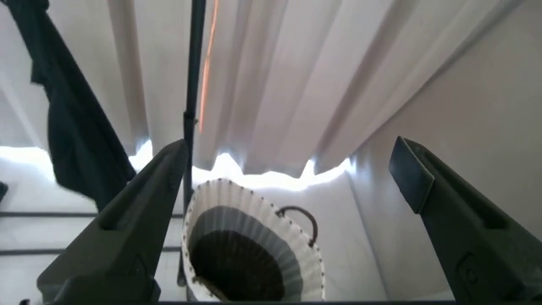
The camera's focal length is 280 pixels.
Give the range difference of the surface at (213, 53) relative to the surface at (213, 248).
approximately -14.2 cm
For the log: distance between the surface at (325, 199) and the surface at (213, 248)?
approximately 67.1 cm
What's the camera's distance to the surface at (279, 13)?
approximately 81.5 cm
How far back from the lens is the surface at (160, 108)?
approximately 105.4 cm
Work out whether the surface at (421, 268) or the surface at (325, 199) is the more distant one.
the surface at (325, 199)
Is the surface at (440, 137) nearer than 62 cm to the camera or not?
no
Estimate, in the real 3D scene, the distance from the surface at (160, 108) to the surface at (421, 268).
approximately 122.7 cm
